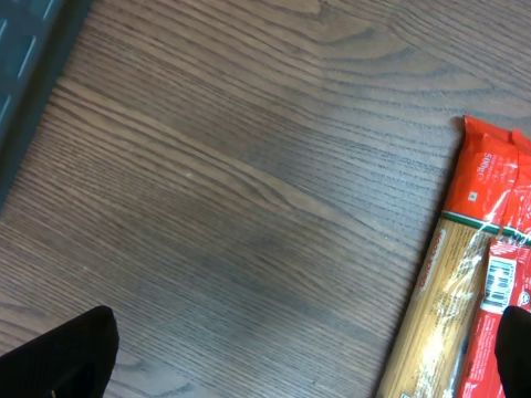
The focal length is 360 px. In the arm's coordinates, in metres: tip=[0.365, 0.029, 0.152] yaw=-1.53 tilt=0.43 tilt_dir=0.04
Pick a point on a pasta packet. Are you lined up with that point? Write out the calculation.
Pasta packet: pixel (514, 195)
Where the gripper would land: (300, 243)
Offset right in the image ~ 0.130 m
Offset up in the image ~ 0.036 m
Image right, in the arm's axes = (cos(yaw), sin(yaw)) = (cos(-1.53), sin(-1.53)) = (0.041, -0.999)
Image up, in the arm's axes = (-sin(yaw), cos(yaw)) = (0.999, 0.041)
Move = offset right * image right + offset up * image up = 0.130 * (0.041, -0.999) + 0.036 * (0.999, 0.041) = (0.041, -0.128) m
New position = tip + move = (0.365, 0.029) + (0.041, -0.128) = (0.406, -0.099) m
Length of the move = sqrt(0.041**2 + (-0.128)**2) = 0.134 m
Lined up (within 0.02 m)? 0.134 >= 0.02, so no
